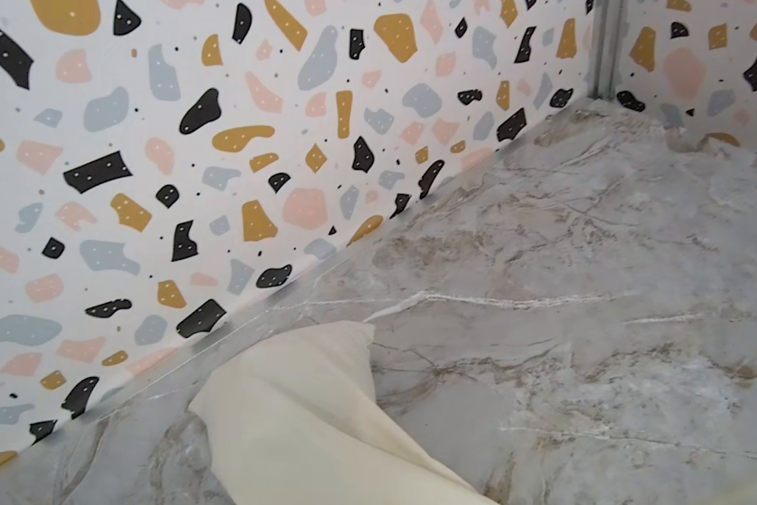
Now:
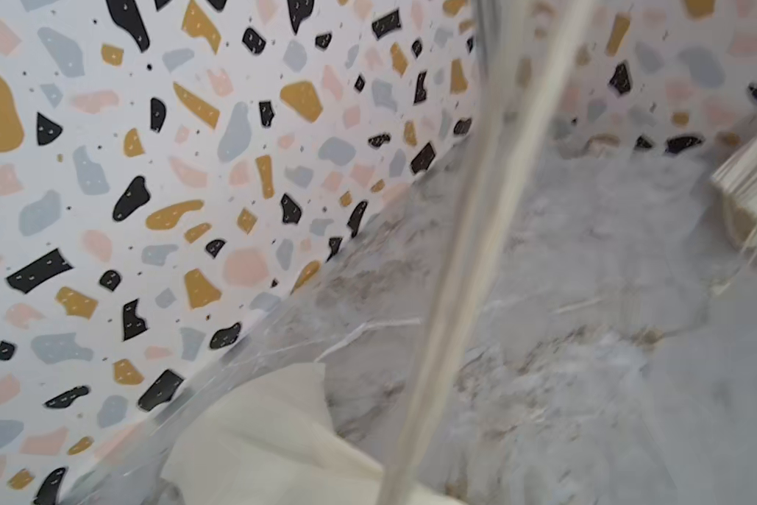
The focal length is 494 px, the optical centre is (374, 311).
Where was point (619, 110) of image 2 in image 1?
[748, 107]
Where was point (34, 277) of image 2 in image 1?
[91, 177]
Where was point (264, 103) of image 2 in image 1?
[356, 31]
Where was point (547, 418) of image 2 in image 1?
[612, 436]
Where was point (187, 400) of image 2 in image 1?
[227, 334]
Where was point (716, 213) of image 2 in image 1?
out of view
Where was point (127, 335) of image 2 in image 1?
[176, 256]
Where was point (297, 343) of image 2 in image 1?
[347, 298]
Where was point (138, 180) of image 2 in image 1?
[211, 93]
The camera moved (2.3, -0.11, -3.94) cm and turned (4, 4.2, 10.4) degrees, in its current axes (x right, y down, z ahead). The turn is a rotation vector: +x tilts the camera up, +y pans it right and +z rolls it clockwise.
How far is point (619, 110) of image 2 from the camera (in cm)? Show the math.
In image 1: (748, 107)
Lens distortion: small, but non-square pixels can throw off triangulation
Depth ≈ 69.4 cm
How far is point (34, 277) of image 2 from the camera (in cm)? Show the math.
In image 1: (91, 177)
Lens distortion: small, but non-square pixels can throw off triangulation
Depth ≈ 46.3 cm
